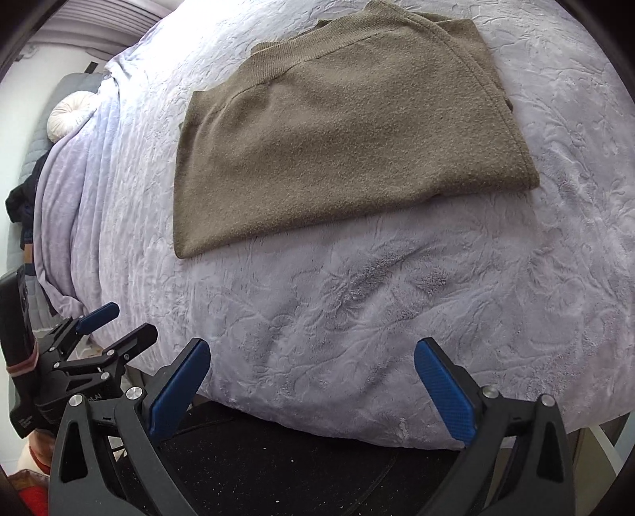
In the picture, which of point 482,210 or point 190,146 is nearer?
point 482,210

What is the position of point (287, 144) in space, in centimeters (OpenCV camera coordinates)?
(-2.4, -12.4, 21.6)

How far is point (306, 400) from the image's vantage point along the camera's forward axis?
0.223 metres

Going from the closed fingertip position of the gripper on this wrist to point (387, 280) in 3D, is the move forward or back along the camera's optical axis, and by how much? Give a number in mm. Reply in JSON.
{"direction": "forward", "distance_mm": 56}

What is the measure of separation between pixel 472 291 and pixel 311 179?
16.1 cm

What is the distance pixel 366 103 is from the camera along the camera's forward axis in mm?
177

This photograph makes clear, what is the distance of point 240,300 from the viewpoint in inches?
10.21

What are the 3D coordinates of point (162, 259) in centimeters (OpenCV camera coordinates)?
(-25.2, -2.0, 35.4)

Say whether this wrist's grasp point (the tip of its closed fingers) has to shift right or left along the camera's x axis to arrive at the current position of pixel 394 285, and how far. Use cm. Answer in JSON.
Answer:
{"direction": "right", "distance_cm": 6.2}

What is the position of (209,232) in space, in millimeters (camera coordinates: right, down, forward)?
(-123, -47, 271)

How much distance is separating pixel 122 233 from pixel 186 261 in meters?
0.341

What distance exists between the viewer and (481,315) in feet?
0.478

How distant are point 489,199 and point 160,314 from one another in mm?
461

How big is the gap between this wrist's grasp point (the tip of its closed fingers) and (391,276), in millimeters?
87

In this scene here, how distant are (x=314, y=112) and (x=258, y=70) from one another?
132 millimetres

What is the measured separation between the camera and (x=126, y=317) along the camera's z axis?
17.84 inches

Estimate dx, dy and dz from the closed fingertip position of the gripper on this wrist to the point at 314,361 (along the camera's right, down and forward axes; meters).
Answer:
(0.000, 0.046, 0.087)

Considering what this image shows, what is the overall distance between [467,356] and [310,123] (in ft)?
0.801

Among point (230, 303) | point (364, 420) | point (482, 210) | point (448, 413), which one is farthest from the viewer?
point (230, 303)

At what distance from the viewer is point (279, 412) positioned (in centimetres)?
24.7

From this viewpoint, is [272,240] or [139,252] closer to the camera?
[272,240]

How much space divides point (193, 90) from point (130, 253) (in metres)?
0.371

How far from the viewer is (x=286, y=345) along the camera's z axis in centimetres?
23.1

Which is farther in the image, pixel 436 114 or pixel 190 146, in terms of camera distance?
pixel 190 146

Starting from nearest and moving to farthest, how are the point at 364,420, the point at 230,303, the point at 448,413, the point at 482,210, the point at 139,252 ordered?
the point at 448,413 < the point at 482,210 < the point at 364,420 < the point at 230,303 < the point at 139,252

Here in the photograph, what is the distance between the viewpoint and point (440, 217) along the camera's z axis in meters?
0.160

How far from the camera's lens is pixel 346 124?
187mm
